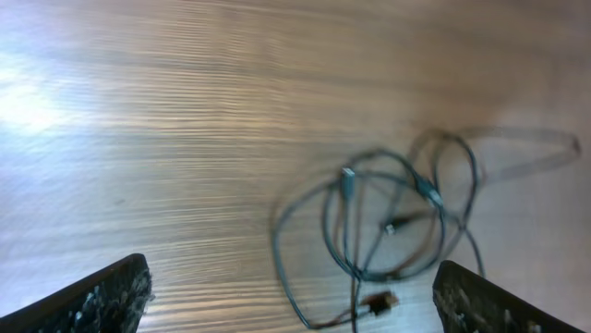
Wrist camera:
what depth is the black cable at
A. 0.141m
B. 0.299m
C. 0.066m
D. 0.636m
B

